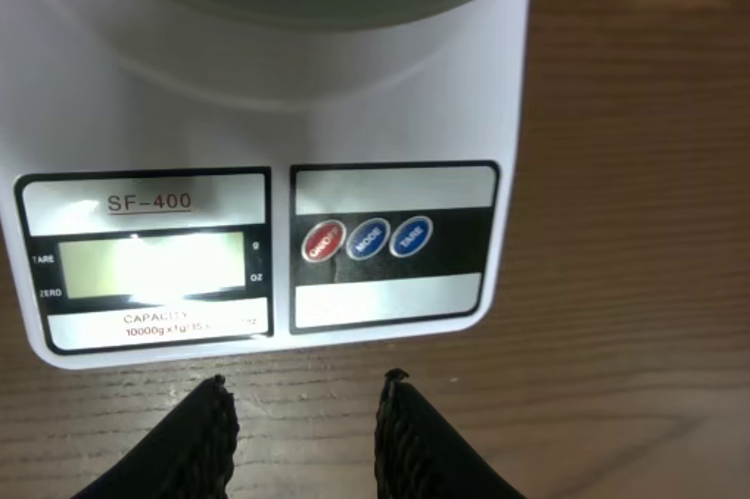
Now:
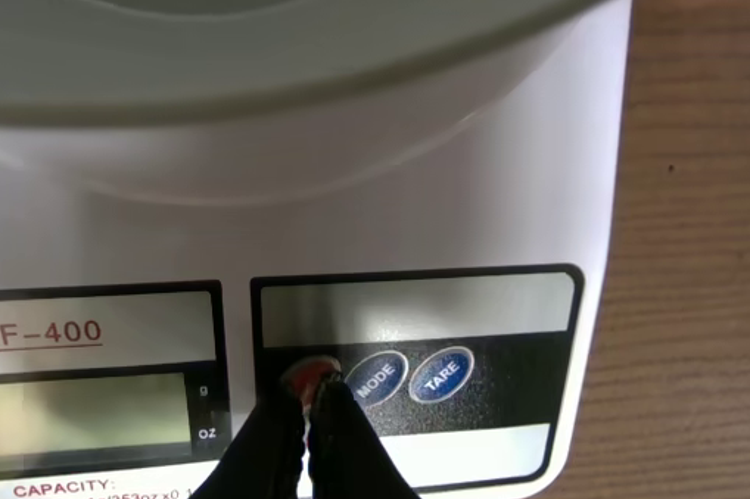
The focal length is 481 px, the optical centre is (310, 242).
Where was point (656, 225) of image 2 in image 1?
[552, 145]
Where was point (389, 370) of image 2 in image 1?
[377, 231]
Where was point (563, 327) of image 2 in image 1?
[488, 204]
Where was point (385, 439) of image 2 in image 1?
[375, 283]
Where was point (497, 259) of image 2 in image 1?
[446, 156]
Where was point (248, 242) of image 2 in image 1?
[289, 140]
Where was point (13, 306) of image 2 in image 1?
[134, 182]
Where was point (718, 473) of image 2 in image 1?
[593, 322]
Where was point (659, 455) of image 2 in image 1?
[555, 310]
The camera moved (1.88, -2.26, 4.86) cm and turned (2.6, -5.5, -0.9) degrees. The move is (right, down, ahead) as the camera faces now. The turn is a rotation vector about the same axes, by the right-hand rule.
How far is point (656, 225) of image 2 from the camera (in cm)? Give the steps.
Match in image 1: (552, 145)
Lens distortion: small
Without the rotation = (552, 145) rotated by (-2.6, 5.5, 0.9) degrees = (612, 167)
Disparity in y = 167 - 225 = -58 px
Pixels from centre = 167 - 242 = -75 px
Depth = (focal length * move down - pixels from centre * move ahead) / disparity = (481 * (-2.26) - (-75) * 4.86) / (-58) = (-1087.06 - (-364.5)) / (-58) = -722.56 / (-58) = 12.5 cm
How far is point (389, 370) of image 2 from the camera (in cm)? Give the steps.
Match in image 1: (377, 231)
Lens distortion: small
Without the rotation = (377, 231) rotated by (-2.6, 5.5, 0.9) degrees = (425, 254)
Disparity in y = 254 - 370 = -116 px
Pixels from centre = 254 - 242 = 12 px
Depth = (focal length * move down - pixels from centre * move ahead) / disparity = (481 * (-2.26) - 12 * 4.86) / (-116) = (-1087.06 - 58.32) / (-116) = -1145.38 / (-116) = 9.9 cm
